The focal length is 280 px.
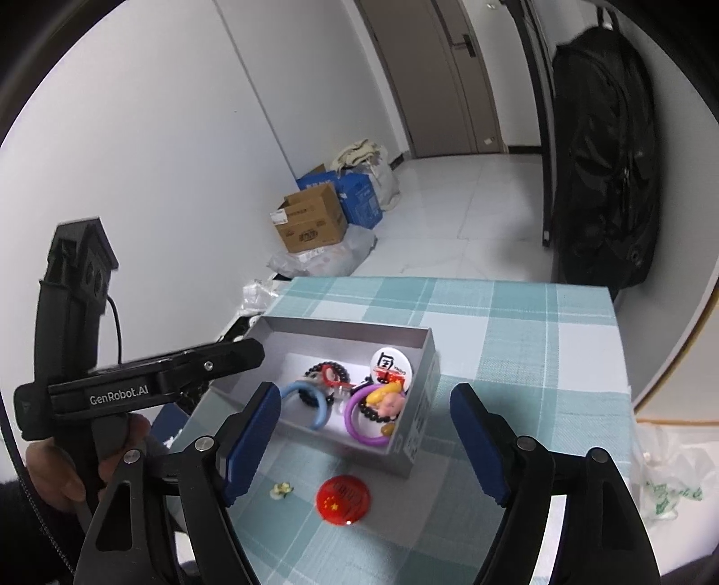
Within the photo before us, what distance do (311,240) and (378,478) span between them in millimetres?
1067

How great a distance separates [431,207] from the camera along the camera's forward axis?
1.403 meters

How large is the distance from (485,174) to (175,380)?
6.365ft

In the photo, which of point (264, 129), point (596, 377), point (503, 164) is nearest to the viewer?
point (596, 377)

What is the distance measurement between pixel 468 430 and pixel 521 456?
2.6 cm

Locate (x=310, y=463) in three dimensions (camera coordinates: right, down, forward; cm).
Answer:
(-4.7, 12.7, 20.6)

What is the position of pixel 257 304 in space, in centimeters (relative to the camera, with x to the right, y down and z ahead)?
(-44.0, -3.3, 106.5)

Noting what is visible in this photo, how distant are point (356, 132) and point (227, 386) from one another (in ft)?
6.214

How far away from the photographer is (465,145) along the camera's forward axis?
1922 mm

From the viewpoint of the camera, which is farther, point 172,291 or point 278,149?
point 278,149

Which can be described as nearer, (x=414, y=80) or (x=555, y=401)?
(x=555, y=401)

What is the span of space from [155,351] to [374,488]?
965 mm

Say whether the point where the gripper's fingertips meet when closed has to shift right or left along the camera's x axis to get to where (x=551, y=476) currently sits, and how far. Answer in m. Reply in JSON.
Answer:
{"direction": "right", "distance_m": 0.049}

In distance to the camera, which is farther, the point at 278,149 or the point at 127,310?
the point at 278,149

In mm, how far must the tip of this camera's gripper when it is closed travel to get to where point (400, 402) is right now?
80

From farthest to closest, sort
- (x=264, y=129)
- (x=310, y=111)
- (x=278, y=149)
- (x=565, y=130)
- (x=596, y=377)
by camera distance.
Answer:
(x=310, y=111), (x=278, y=149), (x=264, y=129), (x=565, y=130), (x=596, y=377)

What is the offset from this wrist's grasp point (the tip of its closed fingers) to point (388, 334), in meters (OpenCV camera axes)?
(0.016, -0.019, 0.088)

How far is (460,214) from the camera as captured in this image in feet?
4.138

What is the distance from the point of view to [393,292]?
0.337 meters

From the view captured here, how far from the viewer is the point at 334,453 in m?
0.190

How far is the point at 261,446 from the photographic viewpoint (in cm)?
8.3

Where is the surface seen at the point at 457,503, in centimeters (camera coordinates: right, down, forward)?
(6.2, 13.0, 14.9)

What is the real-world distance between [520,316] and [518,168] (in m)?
1.852

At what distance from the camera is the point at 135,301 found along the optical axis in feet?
2.283

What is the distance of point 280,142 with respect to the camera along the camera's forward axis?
1119 millimetres

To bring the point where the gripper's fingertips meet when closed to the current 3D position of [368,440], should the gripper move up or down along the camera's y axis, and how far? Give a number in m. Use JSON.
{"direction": "down", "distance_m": 0.062}

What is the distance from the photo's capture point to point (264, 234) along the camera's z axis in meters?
1.151
